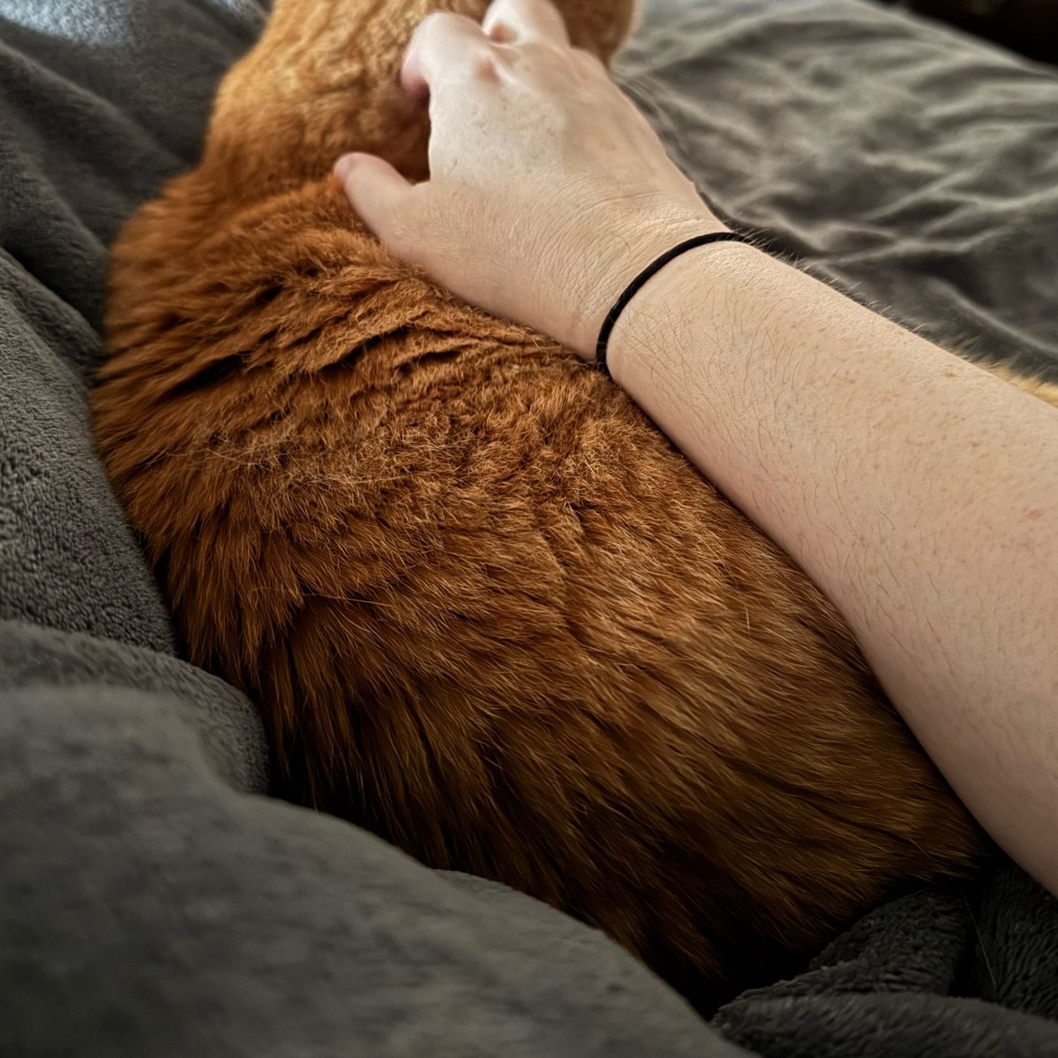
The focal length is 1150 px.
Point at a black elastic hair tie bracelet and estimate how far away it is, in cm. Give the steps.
Position in the image: (647, 278)
Edges: (594, 347), (738, 232)
Size in the image = √((738 - 594)² + (347 - 232)²) = 184 px
Actual size ≈ 5.7 cm
Distance from the camera = focal length × actual size / size in the image = 1150 × 5.7 / 184 = 35.6 cm
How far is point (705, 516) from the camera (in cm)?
33.2
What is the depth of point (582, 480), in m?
0.342
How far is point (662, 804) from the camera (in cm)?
29.8
